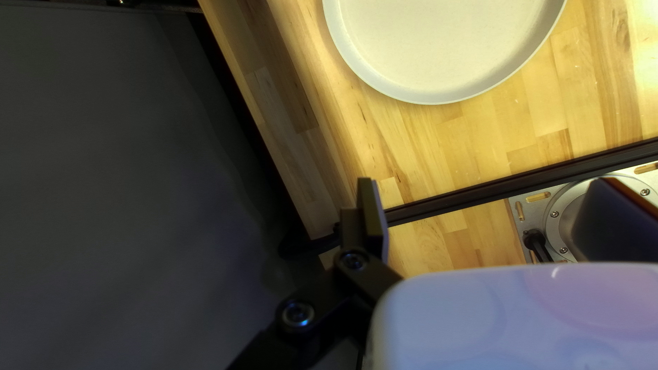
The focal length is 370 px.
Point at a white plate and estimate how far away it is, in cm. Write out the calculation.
Location: (438, 48)
Edge pixels: (339, 52), (535, 52)
Apparent size = 535 - 339 = 196 px
Physical size ≈ 21.4 cm
Distance from the camera = focal length * physical size / apparent size = 370 * 21.4 / 196 = 40.4 cm
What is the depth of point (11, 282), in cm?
28.2
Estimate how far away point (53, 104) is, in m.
0.358
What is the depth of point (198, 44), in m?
0.590
